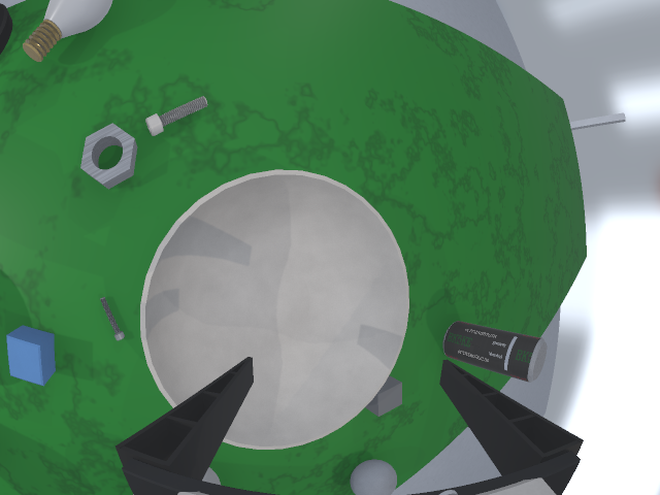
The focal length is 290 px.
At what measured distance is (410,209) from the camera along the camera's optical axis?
315 millimetres

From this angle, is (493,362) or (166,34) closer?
(166,34)

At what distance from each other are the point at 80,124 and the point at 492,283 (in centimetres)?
55.3

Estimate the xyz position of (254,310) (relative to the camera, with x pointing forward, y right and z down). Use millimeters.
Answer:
(223, -61, 51)

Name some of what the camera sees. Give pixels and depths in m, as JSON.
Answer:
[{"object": "ball", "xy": [373, 479], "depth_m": 0.247}, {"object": "bowl", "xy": [277, 304], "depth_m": 0.233}, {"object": "can", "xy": [496, 350], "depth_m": 0.280}, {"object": "block", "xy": [387, 397], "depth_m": 0.267}, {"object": "nut", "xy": [99, 145], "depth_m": 0.151}, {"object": "bolt", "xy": [108, 312], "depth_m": 0.163}]

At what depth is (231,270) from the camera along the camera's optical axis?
21.2 centimetres

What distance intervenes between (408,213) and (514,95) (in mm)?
497

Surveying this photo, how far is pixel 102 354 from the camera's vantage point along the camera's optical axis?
162mm

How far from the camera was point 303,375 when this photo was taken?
0.23 m

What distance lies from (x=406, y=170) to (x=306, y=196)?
0.16m

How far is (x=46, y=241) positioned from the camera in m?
0.14

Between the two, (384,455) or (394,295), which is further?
(384,455)

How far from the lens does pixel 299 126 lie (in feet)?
0.80

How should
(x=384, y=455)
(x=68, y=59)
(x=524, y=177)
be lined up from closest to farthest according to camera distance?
(x=68, y=59) < (x=384, y=455) < (x=524, y=177)

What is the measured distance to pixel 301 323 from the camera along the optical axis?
0.24 metres

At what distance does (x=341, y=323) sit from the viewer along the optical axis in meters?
0.25

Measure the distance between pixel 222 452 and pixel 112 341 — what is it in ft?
0.46

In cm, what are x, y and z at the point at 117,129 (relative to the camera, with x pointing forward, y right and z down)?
(15.0, -14.8, -8.2)
